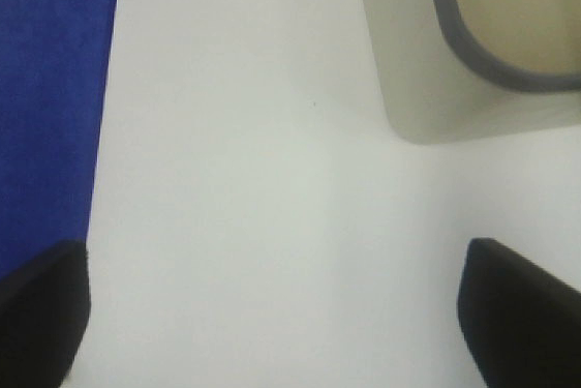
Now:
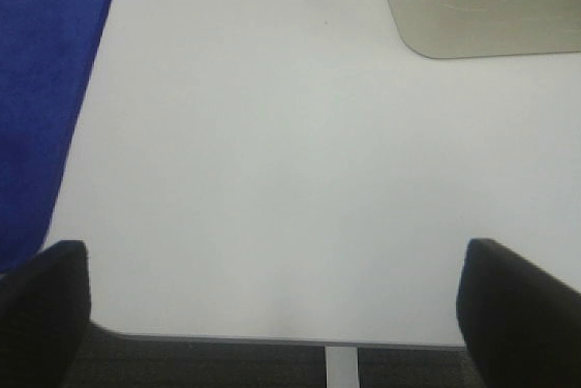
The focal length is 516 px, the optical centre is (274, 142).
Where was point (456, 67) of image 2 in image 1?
[439, 152]
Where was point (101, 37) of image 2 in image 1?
[100, 134]
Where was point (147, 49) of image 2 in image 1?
[143, 145]
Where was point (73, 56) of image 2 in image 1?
[76, 162]
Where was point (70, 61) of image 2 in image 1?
[74, 169]
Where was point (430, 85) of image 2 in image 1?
[412, 174]
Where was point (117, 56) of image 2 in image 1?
[116, 155]
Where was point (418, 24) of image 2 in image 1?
[403, 120]
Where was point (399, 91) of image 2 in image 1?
[381, 183]
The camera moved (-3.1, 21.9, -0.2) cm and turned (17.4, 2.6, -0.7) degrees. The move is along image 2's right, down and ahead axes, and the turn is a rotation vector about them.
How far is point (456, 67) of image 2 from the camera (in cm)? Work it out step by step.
Same point in image 1: (439, 152)
Lens distortion: small
With the camera's turn undone = (439, 152) rotated by (-17.4, -2.6, 0.7) degrees = (420, 316)
Disparity in y = 316 - 67 = 249 px
Pixels from centre = 316 - 142 = 174 px
Depth = (focal length · move down - pixels from centre · move ahead) / disparity = (516 · 21.9 - 174 · (-0.2)) / 249 = (11300.4 - (-34.8)) / 249 = 11335.2 / 249 = 45.5 cm
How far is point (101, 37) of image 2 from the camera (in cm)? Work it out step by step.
Same point in image 1: (100, 134)
Lens distortion: small
With the camera's turn undone = (100, 134) rotated by (-17.4, -2.6, 0.7) degrees = (64, 294)
Disparity in y = 294 - 37 = 257 px
Pixels from centre = 294 - 142 = 152 px
Depth = (focal length · move down - pixels from centre · move ahead) / disparity = (516 · 21.9 - 152 · (-0.2)) / 257 = (11300.4 - (-30.4)) / 257 = 11330.8 / 257 = 44.1 cm
